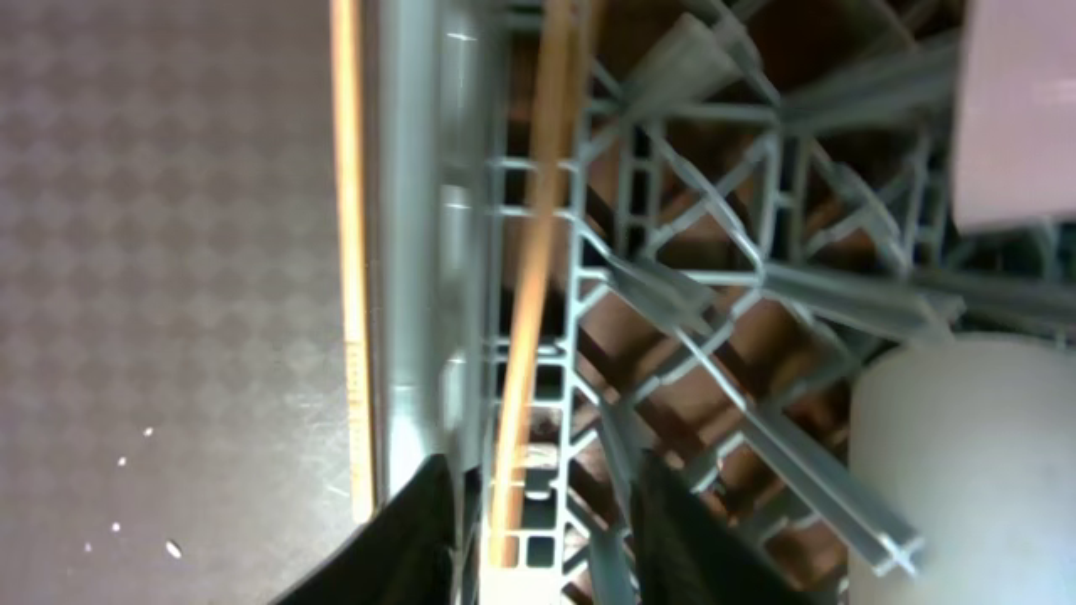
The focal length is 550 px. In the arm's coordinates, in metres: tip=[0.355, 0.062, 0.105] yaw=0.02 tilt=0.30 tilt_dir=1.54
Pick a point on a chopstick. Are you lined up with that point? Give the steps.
Chopstick: at (530, 303)
Where the gripper would land: (529, 366)
Offset right in the image ≈ 0.000 m
Offset up in the image ≈ 0.022 m
Image right, in the arm's axes = (cos(yaw), sin(yaw)) = (cos(0.02), sin(0.02)) = (1.000, 0.020)
Image up, in the arm's axes = (-sin(yaw), cos(yaw)) = (-0.020, 1.000)
Move = offset right × image right + offset up × image up = 0.000 × (1.000, 0.020) + 0.022 × (-0.020, 1.000) = (0.000, 0.022) m
Target = tip + move = (0.355, 0.062) + (0.000, 0.022) = (0.355, 0.084) m
Distance to move = √(0.000² + 0.022²) = 0.022 m
Lined up (within 0.02 m)? 0.022 ≥ 0.02, so no
